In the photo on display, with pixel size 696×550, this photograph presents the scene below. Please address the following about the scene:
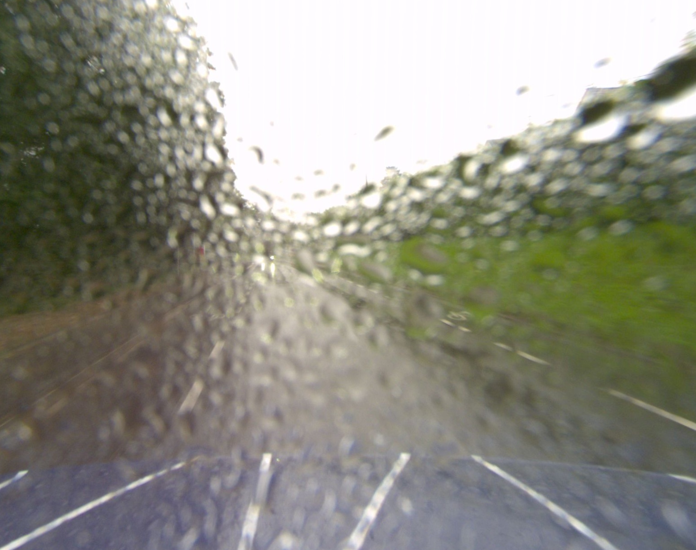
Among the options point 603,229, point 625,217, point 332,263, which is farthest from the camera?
point 332,263

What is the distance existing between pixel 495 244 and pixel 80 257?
476 inches

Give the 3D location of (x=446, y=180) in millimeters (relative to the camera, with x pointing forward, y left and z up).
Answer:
(18557, -3952, 4094)

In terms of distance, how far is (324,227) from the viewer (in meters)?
51.4

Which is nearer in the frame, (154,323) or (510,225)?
(154,323)

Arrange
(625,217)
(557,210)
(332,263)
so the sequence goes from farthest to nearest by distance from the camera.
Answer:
(332,263) > (557,210) > (625,217)

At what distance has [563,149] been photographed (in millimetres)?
11915

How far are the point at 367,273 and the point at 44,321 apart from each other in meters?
15.1

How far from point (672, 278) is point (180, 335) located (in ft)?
27.3

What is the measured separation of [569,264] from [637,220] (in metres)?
1.93

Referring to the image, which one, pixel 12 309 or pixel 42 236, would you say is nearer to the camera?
pixel 12 309

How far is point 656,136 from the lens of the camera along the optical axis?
978 centimetres

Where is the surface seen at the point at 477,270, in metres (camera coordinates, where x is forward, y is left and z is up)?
(12.65, -3.48, 0.15)

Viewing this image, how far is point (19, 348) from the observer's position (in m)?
5.64

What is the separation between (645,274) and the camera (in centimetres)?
805

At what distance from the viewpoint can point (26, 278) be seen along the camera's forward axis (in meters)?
7.35

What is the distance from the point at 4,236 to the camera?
676 centimetres

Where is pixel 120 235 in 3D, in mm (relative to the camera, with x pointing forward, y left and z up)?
(11092, 6863, 1158)

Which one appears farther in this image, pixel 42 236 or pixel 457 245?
pixel 457 245

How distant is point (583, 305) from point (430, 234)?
44.2 feet

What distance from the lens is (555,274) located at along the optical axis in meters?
9.79

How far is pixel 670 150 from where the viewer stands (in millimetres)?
9384

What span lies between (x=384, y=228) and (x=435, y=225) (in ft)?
22.6
